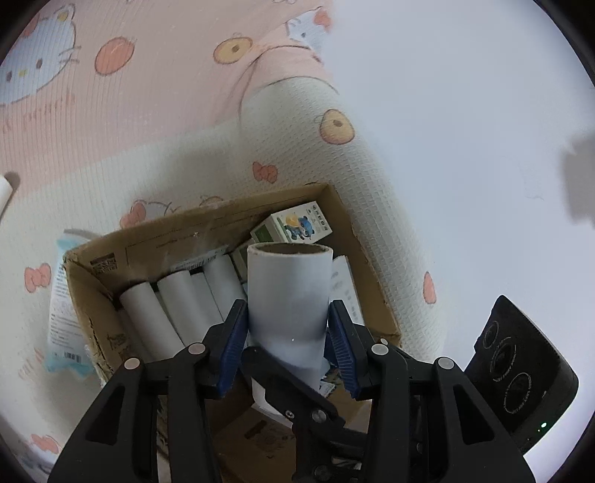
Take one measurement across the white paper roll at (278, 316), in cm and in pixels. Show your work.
True size ~ 3.9 cm
Edges: (249, 315), (327, 318)
Size in pixels = sqrt((327 - 249)**2 + (318 - 315)**2) = 78 px
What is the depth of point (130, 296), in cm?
18.9
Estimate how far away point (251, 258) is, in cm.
10.5
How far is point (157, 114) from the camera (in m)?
0.298
